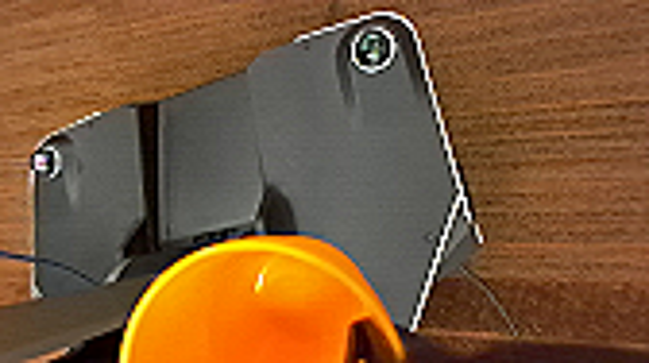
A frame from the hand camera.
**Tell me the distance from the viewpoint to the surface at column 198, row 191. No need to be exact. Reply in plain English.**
The surface at column 198, row 191 is at a depth of 52 centimetres.

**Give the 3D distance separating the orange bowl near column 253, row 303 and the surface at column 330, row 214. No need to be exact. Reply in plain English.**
The distance from the orange bowl near column 253, row 303 to the surface at column 330, row 214 is 27 centimetres.

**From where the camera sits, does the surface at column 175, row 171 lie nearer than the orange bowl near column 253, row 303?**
no

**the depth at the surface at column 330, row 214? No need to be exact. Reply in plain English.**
The range from the camera to the surface at column 330, row 214 is 42 centimetres.

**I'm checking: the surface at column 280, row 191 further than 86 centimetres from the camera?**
no

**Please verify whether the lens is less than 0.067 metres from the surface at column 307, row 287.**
no

